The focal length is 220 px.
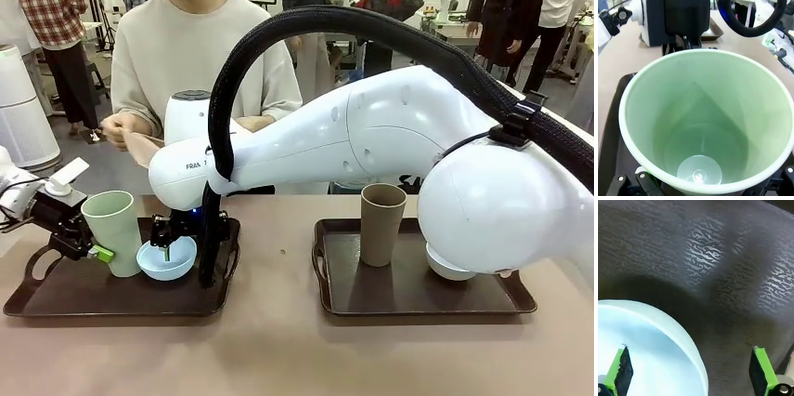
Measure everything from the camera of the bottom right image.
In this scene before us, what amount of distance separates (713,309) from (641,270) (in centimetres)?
6.1

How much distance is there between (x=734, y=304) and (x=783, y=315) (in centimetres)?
3.8

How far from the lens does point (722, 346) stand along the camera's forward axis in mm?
169

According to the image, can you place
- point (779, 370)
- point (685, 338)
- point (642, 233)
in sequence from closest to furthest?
point (685, 338), point (642, 233), point (779, 370)

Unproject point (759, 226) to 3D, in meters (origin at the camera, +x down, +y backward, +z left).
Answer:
(-0.047, -0.137, -0.043)

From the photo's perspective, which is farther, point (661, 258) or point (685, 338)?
point (661, 258)

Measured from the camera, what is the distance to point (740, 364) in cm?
17.2

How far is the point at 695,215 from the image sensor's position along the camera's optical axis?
13.9cm

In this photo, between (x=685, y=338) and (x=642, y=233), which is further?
(x=642, y=233)

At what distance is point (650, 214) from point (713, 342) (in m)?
0.107

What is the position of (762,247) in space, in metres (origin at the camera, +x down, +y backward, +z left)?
(-0.034, -0.141, -0.045)

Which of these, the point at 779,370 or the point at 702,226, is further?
the point at 779,370

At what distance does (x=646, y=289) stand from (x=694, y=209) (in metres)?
0.069

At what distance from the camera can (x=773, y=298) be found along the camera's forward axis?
0.151 meters

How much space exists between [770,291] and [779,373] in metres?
0.073

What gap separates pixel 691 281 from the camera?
155mm

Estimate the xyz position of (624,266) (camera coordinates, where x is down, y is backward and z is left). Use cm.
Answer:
(-2.4, -15.9, 5.4)

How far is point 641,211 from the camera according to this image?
0.468 feet

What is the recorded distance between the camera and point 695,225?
0.142 metres

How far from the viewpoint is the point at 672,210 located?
0.458 feet

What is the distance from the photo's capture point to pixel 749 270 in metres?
0.147

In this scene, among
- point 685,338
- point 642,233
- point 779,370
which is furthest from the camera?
point 779,370

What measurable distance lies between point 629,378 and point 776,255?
125mm
